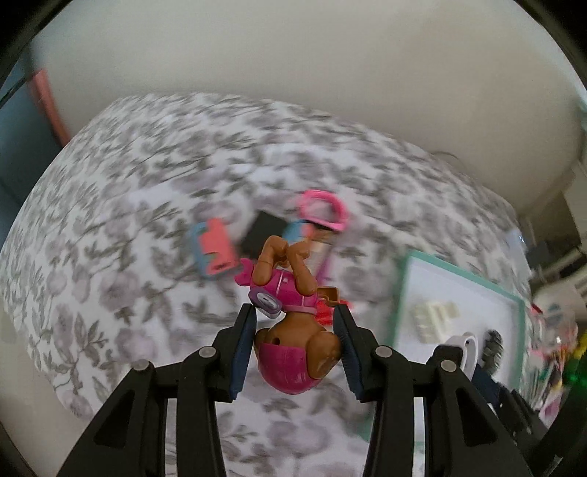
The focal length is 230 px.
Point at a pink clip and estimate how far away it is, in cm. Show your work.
Position in the image: (341, 214)
Opposite edges: (300, 199), (348, 217)
Size in the image = sqrt((348 - 300)^2 + (217 - 199)^2) = 51 px
Actual size ≈ 6.6 cm
Depth = focal length * actual size / size in the image = 230 * 6.6 / 51 = 29.8 cm
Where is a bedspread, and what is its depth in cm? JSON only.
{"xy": [102, 287], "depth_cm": 22.2}
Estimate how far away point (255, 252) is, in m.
0.24
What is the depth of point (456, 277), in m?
0.26
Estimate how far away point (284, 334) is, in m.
0.10
